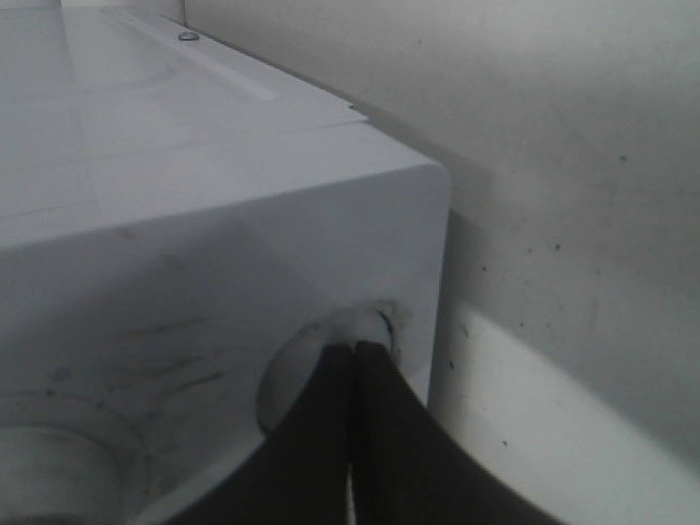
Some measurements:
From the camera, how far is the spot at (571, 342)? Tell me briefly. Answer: The spot at (571, 342) lies at roughly 12.2 cm from the camera.
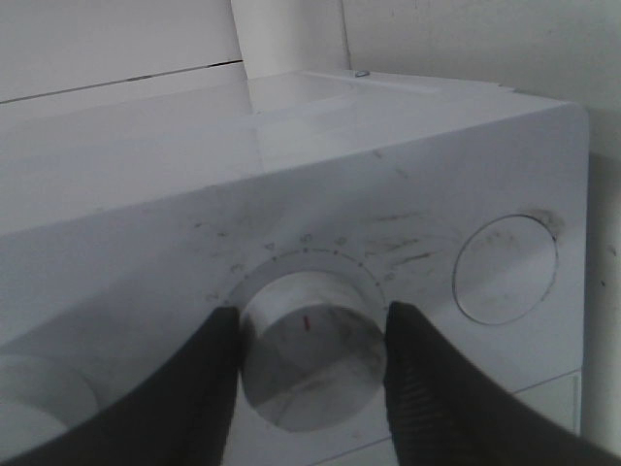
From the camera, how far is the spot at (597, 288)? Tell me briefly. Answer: The spot at (597, 288) lies at roughly 17.8 cm from the camera.
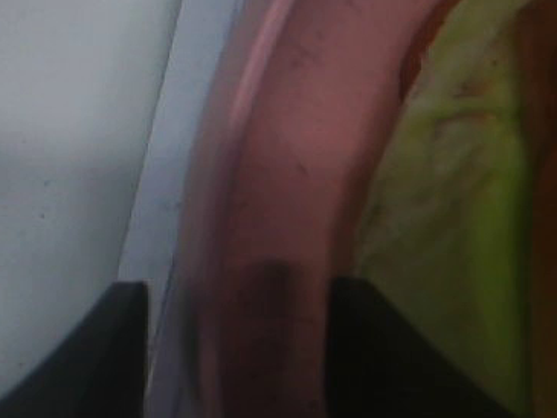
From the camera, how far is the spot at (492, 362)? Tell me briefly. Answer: The spot at (492, 362) lies at roughly 15.6 cm from the camera.
